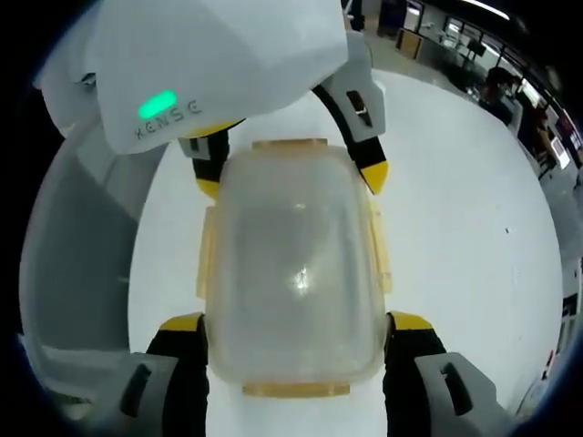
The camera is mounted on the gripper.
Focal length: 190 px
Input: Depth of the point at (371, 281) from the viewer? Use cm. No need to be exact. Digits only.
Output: 11
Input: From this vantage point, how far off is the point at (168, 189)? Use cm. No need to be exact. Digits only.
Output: 22
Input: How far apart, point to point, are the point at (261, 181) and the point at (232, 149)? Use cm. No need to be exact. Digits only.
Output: 15
